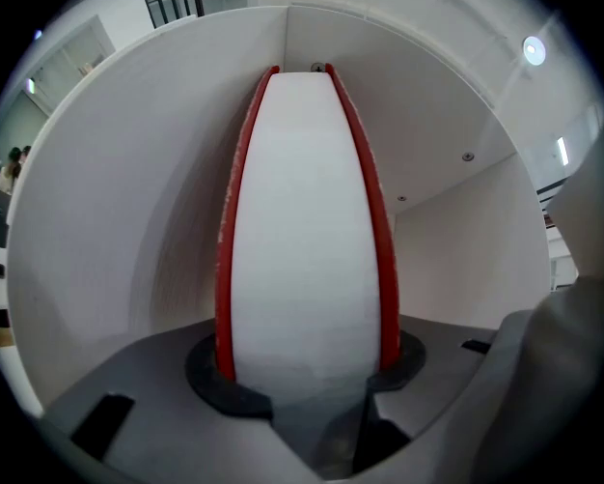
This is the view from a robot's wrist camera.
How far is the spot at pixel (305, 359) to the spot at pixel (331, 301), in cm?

2.9

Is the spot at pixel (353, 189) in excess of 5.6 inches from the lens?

nope

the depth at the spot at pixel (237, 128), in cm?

8.6

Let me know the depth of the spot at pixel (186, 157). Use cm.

6.0

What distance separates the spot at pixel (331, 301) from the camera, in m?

0.062

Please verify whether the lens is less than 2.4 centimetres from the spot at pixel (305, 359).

nope

